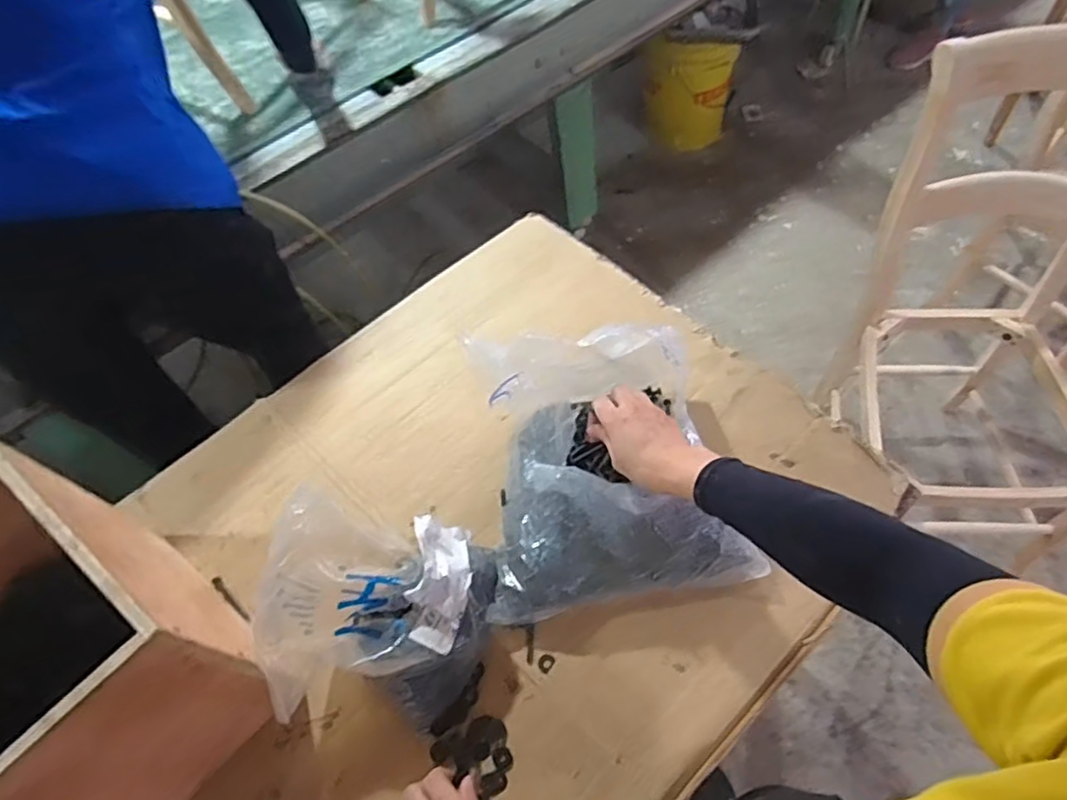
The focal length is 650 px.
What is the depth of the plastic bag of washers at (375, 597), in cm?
61.8
